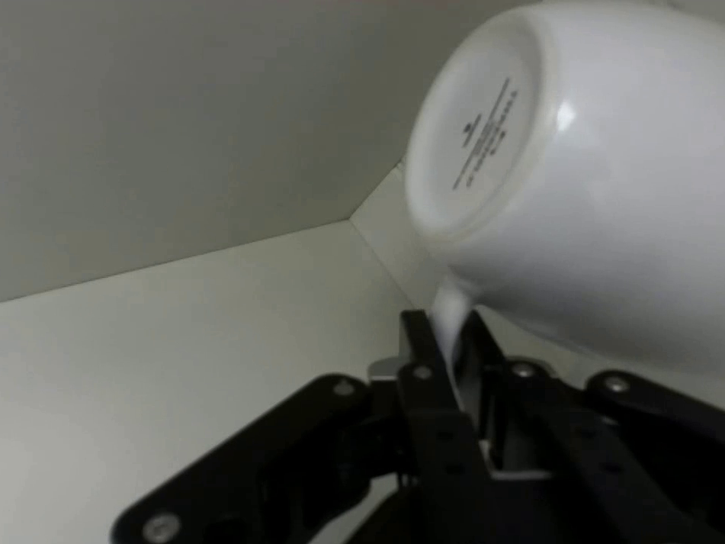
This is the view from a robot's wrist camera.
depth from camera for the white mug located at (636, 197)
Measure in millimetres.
Around 117 millimetres.
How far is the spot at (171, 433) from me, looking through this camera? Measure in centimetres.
Around 18.8 centimetres.
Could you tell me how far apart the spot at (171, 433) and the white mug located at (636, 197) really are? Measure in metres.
0.157 metres or so.
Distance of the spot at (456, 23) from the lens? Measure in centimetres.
About 20.9 centimetres from the camera.
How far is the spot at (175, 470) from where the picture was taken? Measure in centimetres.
About 18.2 centimetres from the camera.
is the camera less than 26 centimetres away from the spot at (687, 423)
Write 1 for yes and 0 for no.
1
